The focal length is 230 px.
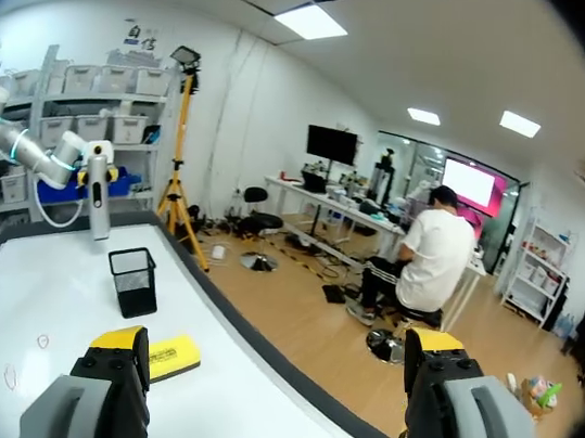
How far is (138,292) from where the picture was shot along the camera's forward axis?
0.298 m

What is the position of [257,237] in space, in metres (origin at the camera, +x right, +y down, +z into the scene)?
(-0.414, 0.226, 2.706)

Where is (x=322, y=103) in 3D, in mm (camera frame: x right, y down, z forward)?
(561, -2049, 3673)

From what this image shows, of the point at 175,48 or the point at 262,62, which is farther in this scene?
the point at 262,62

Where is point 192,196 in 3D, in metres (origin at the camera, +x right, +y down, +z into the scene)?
(-1.194, -0.280, 2.563)

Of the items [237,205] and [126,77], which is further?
[237,205]

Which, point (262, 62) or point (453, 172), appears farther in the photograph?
point (262, 62)

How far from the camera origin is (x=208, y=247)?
221.5 cm

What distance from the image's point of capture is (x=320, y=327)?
1.488 m

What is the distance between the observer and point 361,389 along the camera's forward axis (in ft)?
3.283

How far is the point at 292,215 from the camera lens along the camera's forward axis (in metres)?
3.951

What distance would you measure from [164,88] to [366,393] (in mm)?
2501

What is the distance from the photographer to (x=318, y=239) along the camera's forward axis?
9.562 ft

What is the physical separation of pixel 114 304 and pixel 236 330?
23.9 centimetres

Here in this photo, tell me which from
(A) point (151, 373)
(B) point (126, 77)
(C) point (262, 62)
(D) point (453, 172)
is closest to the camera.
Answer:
(A) point (151, 373)

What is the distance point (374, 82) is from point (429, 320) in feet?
11.743

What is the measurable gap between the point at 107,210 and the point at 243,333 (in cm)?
39.2

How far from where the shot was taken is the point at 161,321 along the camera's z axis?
0.317 m

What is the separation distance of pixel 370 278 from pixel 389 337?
1.613ft

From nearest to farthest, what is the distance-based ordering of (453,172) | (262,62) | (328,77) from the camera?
1. (453,172)
2. (262,62)
3. (328,77)

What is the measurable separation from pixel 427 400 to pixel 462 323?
278.6 centimetres

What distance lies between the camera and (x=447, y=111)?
3.051 meters

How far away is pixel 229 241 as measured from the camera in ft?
8.117
